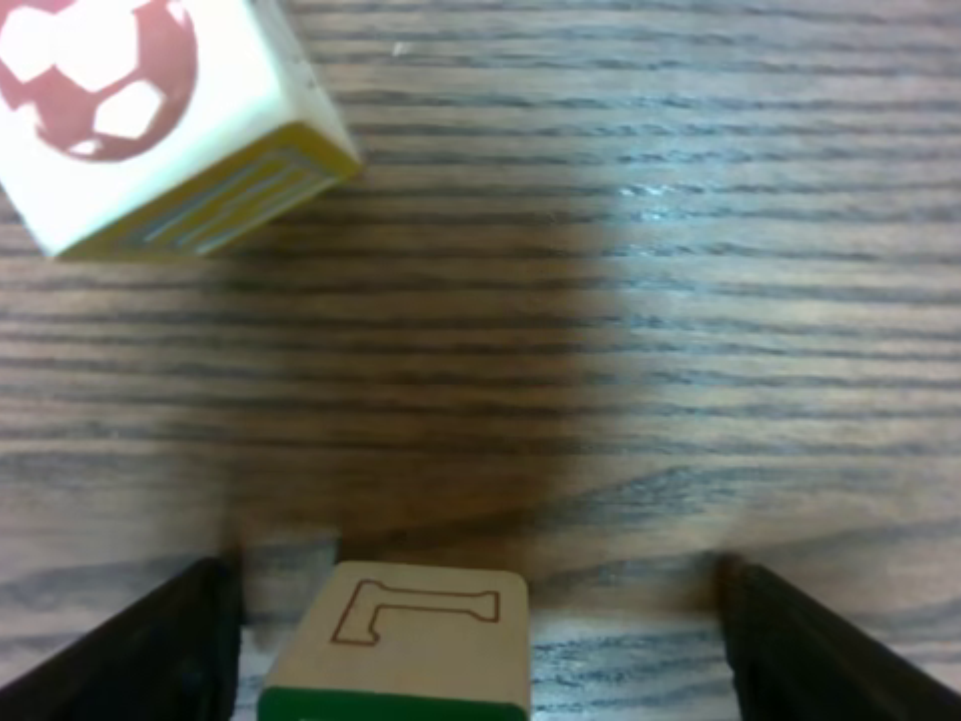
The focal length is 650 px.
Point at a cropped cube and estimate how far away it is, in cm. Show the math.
Pixel: (407, 649)
Edges: (291, 641), (527, 641)
Apparent size = 527 - 291 = 236 px
Physical size ≈ 2.8 cm
Distance from the camera = focal length × physical size / apparent size = 650 × 2.8 / 236 = 7.7 cm
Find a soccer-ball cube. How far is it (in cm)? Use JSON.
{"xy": [95, 59], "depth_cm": 6.1}
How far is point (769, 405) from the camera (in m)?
0.09
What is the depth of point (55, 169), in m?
0.06
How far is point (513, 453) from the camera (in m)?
0.10
